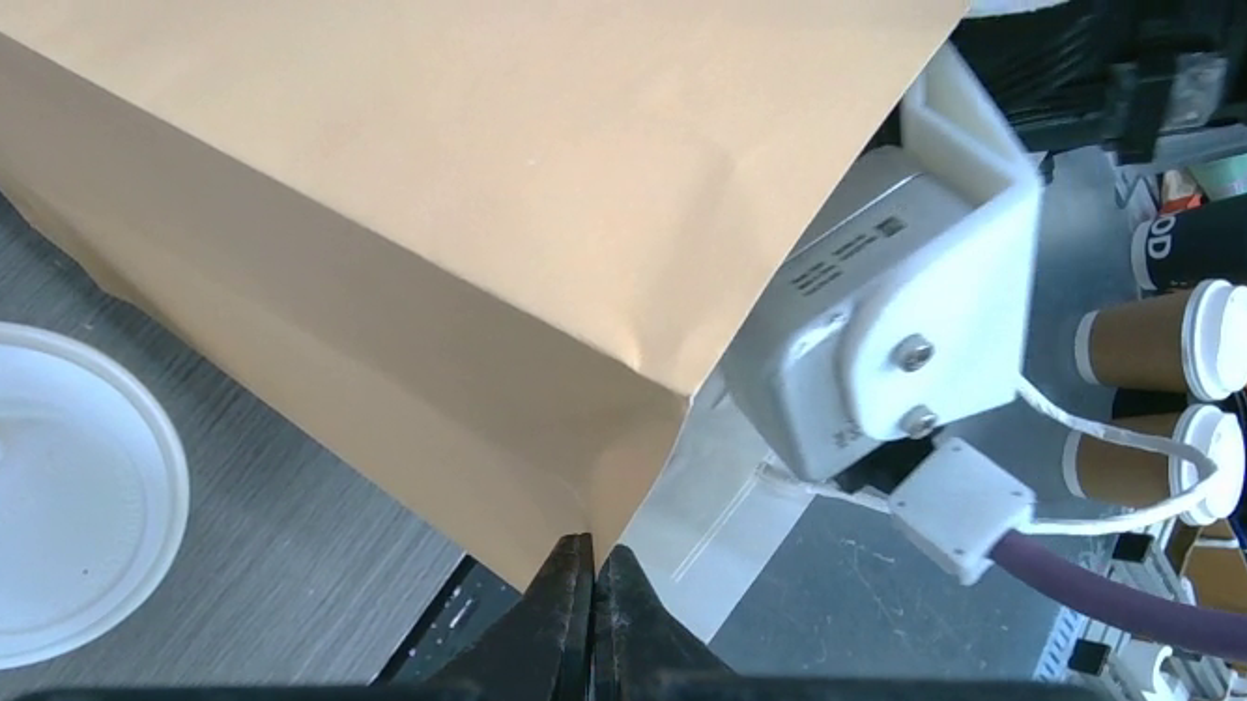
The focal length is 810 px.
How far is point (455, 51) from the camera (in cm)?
12.4
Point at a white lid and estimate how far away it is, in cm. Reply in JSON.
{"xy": [0, 490], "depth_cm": 19.8}
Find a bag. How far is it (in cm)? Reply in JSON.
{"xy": [453, 206], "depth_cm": 11.5}
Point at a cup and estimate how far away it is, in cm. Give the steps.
Pixel: (1167, 344)
Edges: (1158, 389), (1173, 293)
Apparent size = √((1173 − 1158)² + (389 − 293)²) = 97 px
True size ≈ 7.4 cm
Depth = focal length × true size ÷ apparent size = 810 × 7.4 ÷ 97 = 61.8 cm
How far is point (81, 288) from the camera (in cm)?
28.8
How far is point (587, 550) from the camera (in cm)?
13.3
